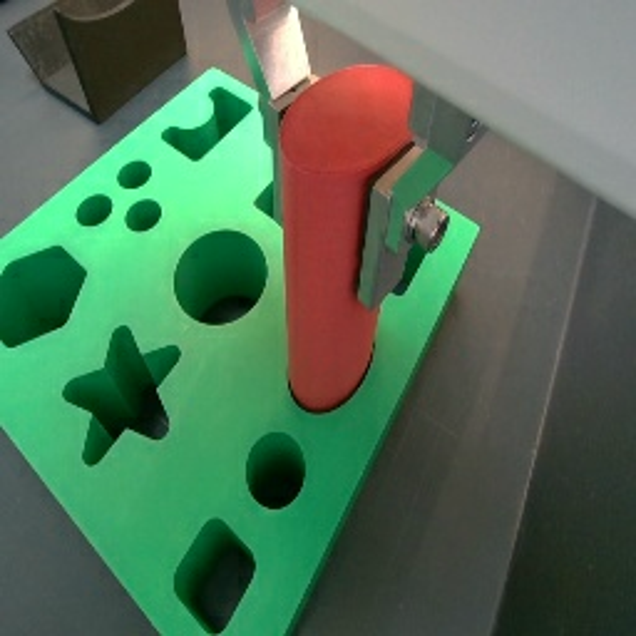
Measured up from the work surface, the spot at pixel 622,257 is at four centimetres.
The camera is twenty-two centimetres above the work surface.
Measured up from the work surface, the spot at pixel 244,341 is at five centimetres.
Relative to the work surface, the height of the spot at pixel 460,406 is zero centimetres.
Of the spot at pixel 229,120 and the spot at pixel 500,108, the spot at pixel 229,120 is lower.
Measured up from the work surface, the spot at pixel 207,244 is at four centimetres.
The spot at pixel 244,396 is five centimetres above the work surface.
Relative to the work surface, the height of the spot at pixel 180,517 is five centimetres.
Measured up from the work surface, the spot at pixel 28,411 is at five centimetres.
